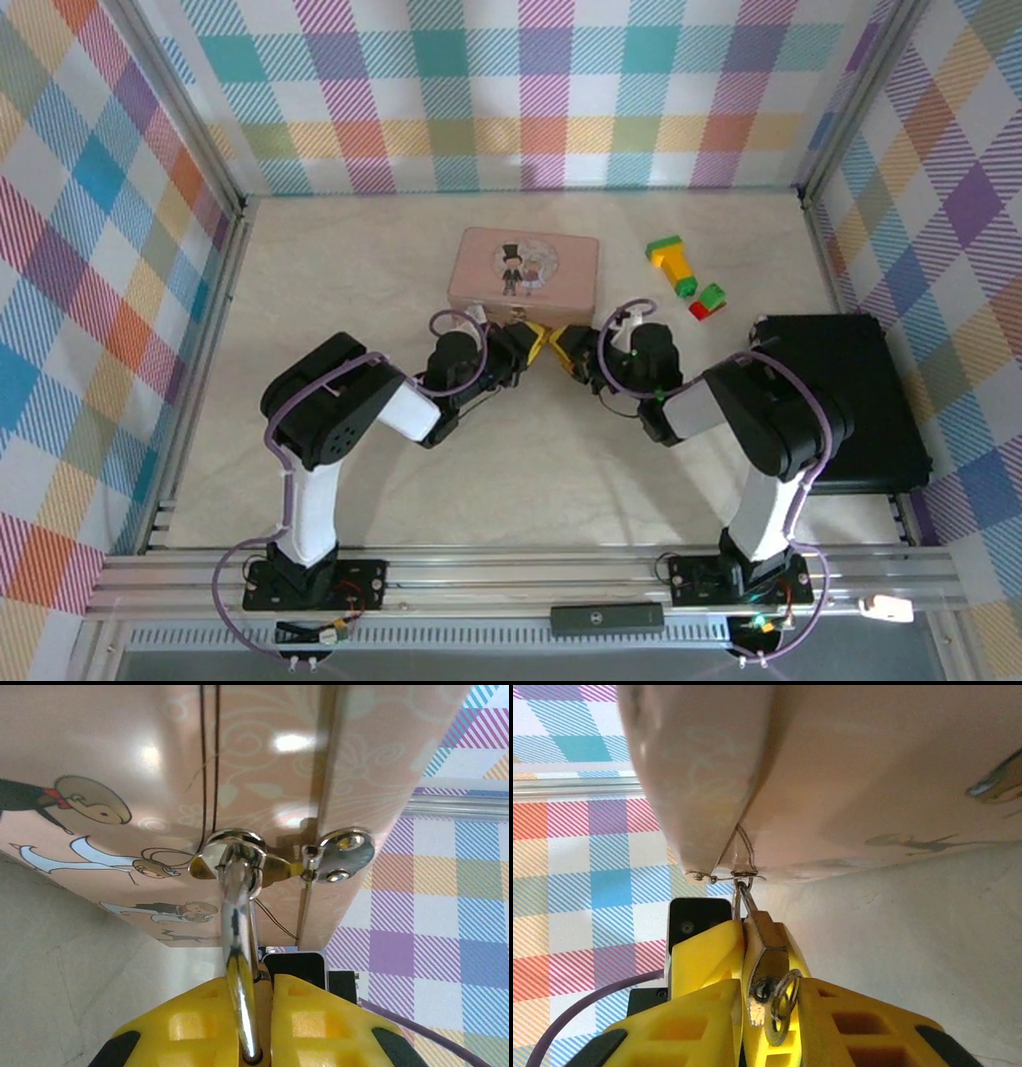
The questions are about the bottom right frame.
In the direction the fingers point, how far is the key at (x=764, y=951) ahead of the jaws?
~7 mm
